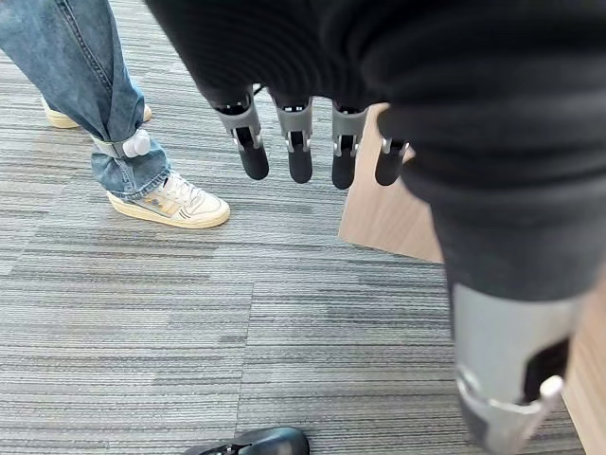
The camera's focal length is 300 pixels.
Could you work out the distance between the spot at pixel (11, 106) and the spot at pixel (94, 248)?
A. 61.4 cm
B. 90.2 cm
A
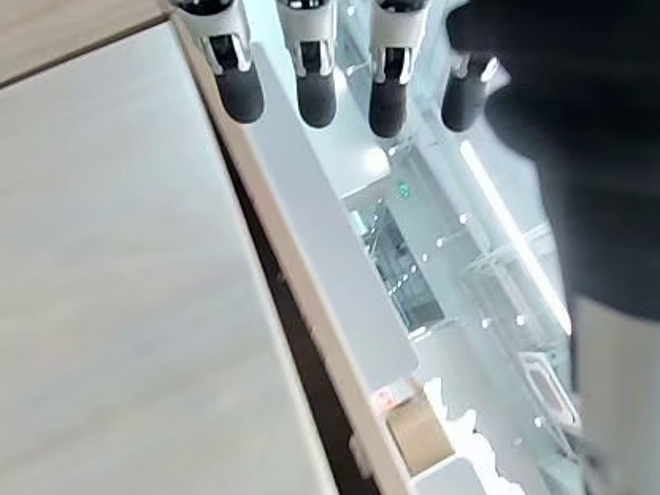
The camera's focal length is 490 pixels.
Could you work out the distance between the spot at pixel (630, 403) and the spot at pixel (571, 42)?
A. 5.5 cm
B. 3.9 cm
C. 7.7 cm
A
